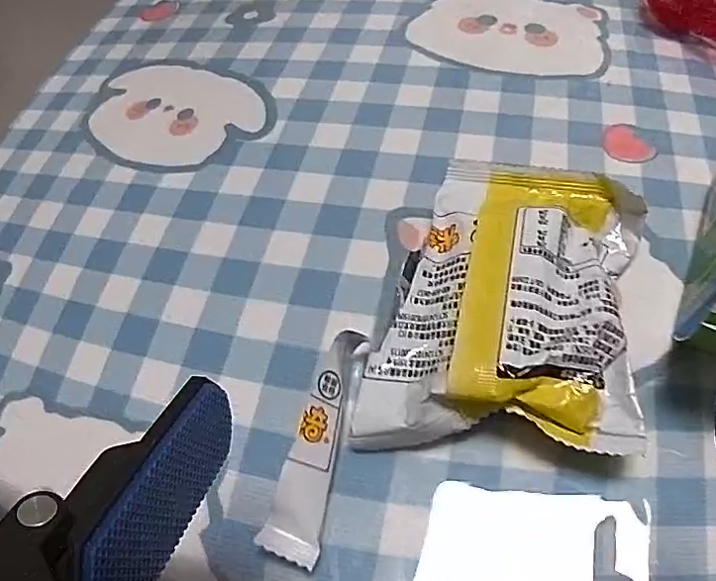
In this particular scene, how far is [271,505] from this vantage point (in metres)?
0.162

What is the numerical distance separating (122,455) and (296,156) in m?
0.173

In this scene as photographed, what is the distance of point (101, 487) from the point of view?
0.084 meters

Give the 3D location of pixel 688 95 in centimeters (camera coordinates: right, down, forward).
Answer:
(14.9, -8.7, 23.7)

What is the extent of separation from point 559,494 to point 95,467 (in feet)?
0.398

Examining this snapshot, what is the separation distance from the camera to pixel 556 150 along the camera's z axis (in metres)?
0.228

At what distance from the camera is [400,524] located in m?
0.159

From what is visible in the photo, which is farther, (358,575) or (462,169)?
(462,169)

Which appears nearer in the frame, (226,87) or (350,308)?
(350,308)

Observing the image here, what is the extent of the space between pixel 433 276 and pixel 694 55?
0.631ft

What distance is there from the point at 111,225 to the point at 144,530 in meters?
0.177

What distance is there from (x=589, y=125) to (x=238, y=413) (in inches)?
6.99

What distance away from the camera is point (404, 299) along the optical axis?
188 millimetres

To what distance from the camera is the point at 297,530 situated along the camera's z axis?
0.524ft

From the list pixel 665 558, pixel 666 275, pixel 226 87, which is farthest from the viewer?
pixel 226 87

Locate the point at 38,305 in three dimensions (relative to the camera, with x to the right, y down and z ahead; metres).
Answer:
(-0.128, 0.009, 0.219)

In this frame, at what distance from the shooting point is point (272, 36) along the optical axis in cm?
30.0

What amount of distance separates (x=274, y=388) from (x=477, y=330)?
67mm

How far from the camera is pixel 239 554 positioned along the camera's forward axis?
0.524 feet

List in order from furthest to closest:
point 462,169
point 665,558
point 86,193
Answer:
point 86,193
point 462,169
point 665,558

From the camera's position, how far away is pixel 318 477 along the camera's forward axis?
16.0 cm

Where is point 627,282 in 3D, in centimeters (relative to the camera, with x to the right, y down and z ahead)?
(9.0, -0.1, 19.1)

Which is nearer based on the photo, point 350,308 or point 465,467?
point 465,467
